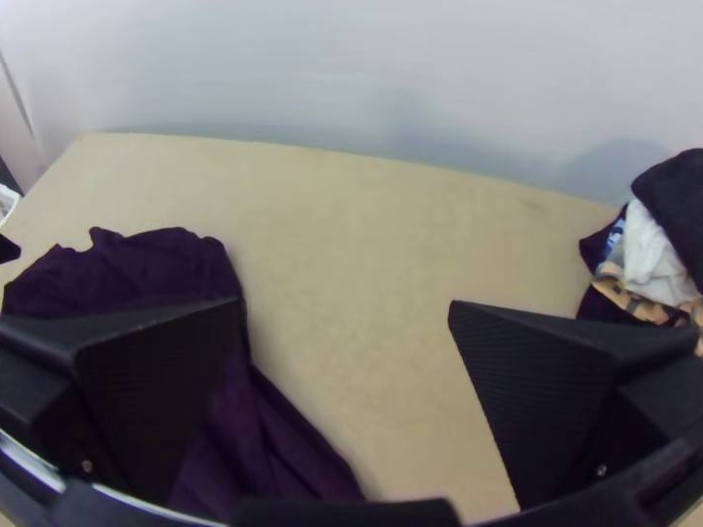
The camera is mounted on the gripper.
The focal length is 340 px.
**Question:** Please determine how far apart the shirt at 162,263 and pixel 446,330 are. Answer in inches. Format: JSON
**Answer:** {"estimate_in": 11.8}

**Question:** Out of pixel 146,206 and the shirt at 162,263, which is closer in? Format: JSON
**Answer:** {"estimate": "shirt at 162,263"}

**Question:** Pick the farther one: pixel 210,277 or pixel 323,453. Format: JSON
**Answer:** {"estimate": "pixel 210,277"}

